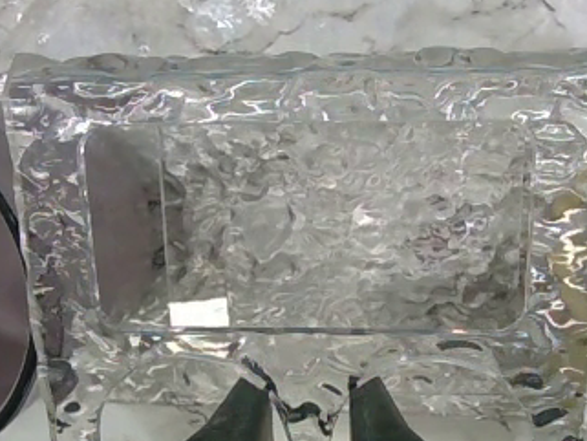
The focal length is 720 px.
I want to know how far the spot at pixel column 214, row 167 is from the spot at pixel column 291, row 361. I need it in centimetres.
4.0

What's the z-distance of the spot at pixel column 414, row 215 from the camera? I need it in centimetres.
13.2

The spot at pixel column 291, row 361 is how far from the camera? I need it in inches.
5.5

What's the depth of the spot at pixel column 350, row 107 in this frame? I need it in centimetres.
12.7

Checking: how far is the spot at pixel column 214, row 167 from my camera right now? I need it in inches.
5.3

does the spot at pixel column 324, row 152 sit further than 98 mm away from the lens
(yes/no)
Yes.

